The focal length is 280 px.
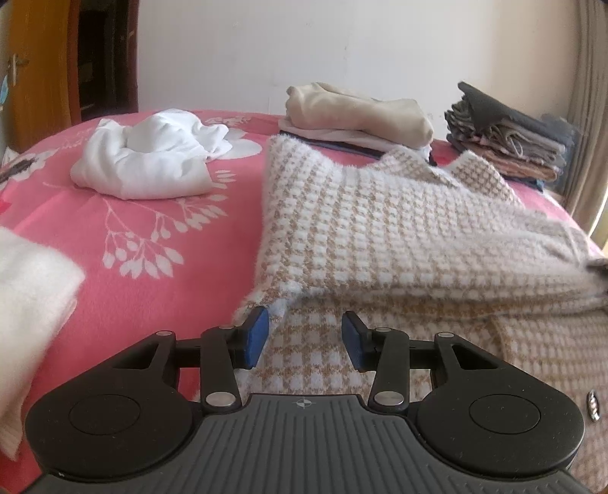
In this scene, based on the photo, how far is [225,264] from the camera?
202 mm

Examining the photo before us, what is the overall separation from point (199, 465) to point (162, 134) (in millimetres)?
332

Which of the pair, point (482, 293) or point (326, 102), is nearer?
point (482, 293)

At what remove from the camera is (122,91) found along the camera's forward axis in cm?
137.6

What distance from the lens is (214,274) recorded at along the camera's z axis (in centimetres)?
19.2

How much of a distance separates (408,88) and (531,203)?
1.054 m

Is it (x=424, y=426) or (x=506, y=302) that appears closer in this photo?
(x=424, y=426)

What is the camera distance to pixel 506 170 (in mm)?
469

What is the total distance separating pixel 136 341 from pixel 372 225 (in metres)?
0.168

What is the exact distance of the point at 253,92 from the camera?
1.284m

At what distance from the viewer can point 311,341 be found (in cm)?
14.5

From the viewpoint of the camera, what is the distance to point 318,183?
0.207m

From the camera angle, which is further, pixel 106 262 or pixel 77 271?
pixel 106 262

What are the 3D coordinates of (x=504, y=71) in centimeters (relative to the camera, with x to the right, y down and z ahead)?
(103.1, -91.7, 96.7)

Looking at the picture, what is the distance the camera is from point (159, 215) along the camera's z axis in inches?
9.60

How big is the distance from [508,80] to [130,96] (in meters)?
2.179

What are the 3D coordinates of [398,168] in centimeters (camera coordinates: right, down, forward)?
(12.8, -10.9, 36.0)

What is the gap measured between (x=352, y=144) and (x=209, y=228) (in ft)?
1.043

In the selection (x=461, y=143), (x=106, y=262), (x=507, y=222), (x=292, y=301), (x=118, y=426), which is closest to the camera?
(x=118, y=426)

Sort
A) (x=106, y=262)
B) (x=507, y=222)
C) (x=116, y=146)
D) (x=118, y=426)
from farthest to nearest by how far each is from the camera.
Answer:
1. (x=116, y=146)
2. (x=507, y=222)
3. (x=106, y=262)
4. (x=118, y=426)

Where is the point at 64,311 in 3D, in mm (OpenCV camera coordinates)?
(-158, 40, 133)

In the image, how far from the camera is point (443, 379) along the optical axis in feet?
0.223

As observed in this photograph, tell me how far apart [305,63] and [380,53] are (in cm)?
36.5
